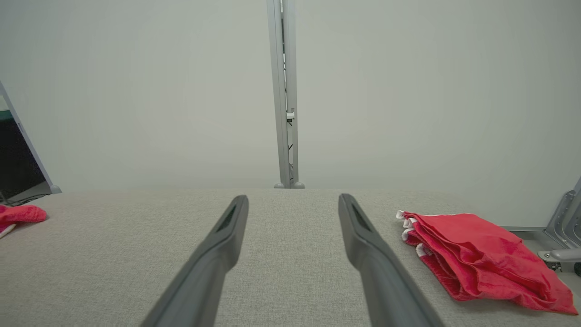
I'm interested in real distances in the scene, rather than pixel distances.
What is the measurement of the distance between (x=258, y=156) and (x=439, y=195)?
0.543m

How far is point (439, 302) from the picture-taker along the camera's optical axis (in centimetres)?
24.6

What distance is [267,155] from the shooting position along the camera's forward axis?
78.0 cm

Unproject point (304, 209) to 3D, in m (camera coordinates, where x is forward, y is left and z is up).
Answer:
(0.424, -0.028, -0.053)

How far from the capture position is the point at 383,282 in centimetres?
6.6

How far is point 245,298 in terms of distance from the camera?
10.09 inches

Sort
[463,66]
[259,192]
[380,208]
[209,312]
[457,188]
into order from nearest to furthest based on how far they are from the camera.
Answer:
[209,312], [380,208], [259,192], [463,66], [457,188]

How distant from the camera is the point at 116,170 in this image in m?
0.863

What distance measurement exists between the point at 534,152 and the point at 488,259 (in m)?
0.747

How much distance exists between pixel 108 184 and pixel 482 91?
4.399 feet

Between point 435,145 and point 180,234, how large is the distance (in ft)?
2.480

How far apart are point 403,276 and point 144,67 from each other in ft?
2.861

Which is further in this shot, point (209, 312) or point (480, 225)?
point (480, 225)

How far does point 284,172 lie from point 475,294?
0.642m

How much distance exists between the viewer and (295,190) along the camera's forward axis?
51.5 cm

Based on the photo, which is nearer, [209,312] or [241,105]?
[209,312]

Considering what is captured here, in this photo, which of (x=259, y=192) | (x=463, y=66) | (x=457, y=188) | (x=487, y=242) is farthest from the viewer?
(x=457, y=188)

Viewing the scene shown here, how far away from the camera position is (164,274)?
0.953 ft

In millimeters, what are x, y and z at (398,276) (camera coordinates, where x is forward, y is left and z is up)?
(66, -32, -28)

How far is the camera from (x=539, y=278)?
230 mm

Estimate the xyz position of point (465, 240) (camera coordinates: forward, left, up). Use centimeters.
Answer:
(26.8, -21.3, -7.2)

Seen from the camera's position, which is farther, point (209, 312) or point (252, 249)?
point (252, 249)

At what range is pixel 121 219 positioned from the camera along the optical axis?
0.414 metres
